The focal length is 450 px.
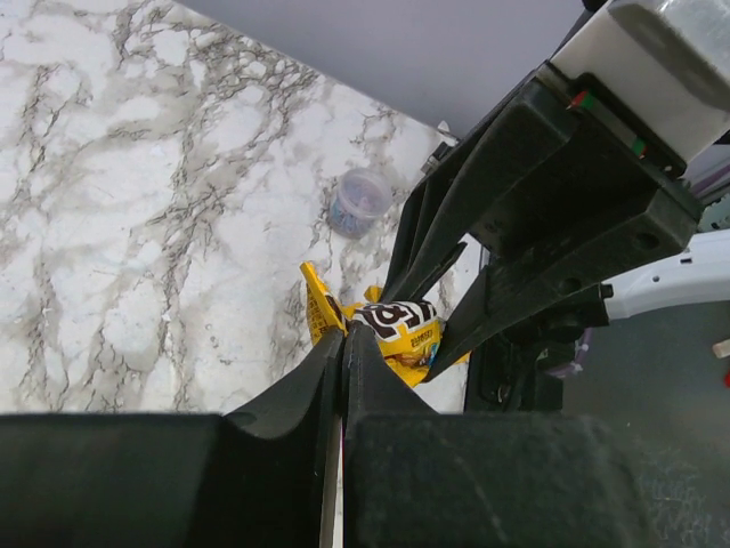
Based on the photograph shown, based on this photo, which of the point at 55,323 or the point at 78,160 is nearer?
the point at 55,323

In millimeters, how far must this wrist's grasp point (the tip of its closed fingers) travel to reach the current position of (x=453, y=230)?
61

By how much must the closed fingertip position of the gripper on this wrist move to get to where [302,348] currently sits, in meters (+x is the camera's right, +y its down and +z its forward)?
(-0.057, 0.048, 0.285)

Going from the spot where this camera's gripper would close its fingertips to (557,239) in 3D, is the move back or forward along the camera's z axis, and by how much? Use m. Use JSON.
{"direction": "forward", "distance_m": 0.030}

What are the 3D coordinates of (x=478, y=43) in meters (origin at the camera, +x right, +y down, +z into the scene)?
(0.136, -0.293, 0.551)

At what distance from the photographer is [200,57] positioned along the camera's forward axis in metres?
0.522

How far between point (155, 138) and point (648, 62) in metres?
0.455

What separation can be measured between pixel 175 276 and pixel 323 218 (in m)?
0.169

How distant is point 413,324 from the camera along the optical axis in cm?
17.4

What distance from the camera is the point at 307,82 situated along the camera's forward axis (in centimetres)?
57.2

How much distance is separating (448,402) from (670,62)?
396 millimetres

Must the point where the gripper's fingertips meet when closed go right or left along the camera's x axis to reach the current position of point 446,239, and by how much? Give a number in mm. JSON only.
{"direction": "right", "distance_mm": 38}

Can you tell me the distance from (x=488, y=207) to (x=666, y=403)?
1.891ft

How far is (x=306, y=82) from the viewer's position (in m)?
0.571

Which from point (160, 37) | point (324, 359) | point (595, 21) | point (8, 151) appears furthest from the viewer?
point (160, 37)

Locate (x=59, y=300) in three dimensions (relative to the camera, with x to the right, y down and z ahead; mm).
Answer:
(-259, 17, 370)

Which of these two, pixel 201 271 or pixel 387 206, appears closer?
pixel 201 271

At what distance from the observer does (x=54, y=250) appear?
1.257 ft

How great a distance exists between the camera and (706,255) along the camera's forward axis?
363mm

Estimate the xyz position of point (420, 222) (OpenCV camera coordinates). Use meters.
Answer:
(0.023, -0.026, 0.205)

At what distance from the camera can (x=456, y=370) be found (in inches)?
19.37

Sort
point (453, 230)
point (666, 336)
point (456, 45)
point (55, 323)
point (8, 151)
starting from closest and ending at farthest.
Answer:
point (453, 230)
point (55, 323)
point (8, 151)
point (456, 45)
point (666, 336)

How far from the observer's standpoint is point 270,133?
520 millimetres

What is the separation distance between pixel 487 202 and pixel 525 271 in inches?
1.48

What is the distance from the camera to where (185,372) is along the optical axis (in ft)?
1.267

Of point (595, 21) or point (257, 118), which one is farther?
point (257, 118)

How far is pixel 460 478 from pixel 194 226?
452mm
